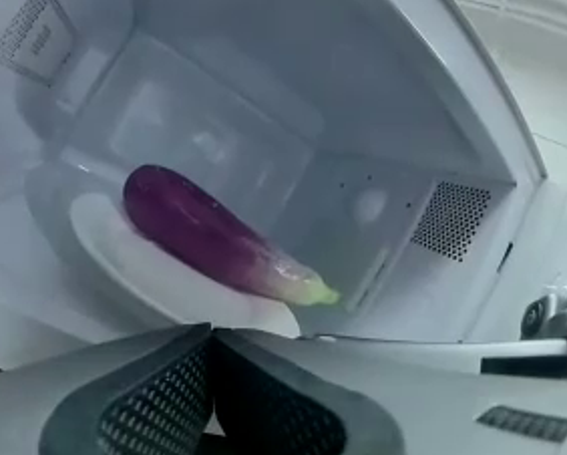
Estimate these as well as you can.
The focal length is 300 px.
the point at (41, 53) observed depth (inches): 5.7
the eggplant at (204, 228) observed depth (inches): 7.4
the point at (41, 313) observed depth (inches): 3.4
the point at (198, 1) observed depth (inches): 6.7
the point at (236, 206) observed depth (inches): 15.2
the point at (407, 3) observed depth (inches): 4.3
